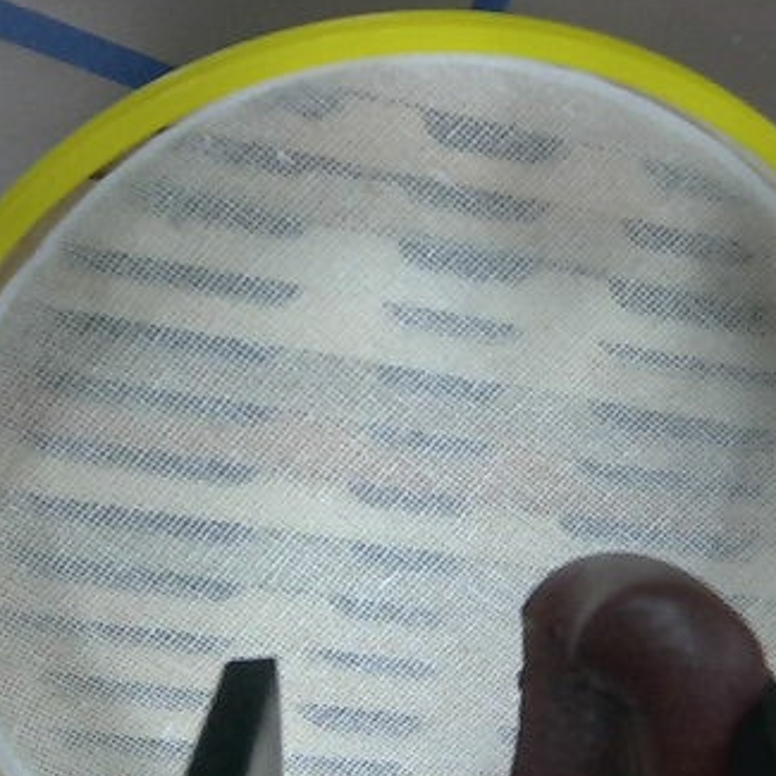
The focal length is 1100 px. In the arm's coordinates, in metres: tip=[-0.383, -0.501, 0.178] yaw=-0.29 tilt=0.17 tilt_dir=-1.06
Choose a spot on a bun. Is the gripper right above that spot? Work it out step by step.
Bun: pixel (629, 696)
Spot straight below the gripper: (409, 481)
Offset right in the picture ≈ 0.016 m
Offset up in the picture ≈ 0.008 m, after correcting for the viewing angle (in raw pixels, the point is below the landing spot)
Picture right, in the arm's axes = (cos(yaw), sin(yaw)) = (cos(-0.29), sin(-0.29)) = (0.958, -0.286)
Picture up, in the arm's axes = (-sin(yaw), cos(yaw)) = (0.286, 0.958)
Move = offset right × picture right + offset up × picture up = 0.016 × (0.958, -0.286) + 0.008 × (0.286, 0.958) = (0.018, 0.003) m
Goal = tip + move = (-0.383, -0.501) + (0.018, 0.003) = (-0.365, -0.498) m
Distance to move = √(0.018² + 0.003²) = 0.018 m
Lined up (within 0.02 m)? 0.018 < 0.02, so yes
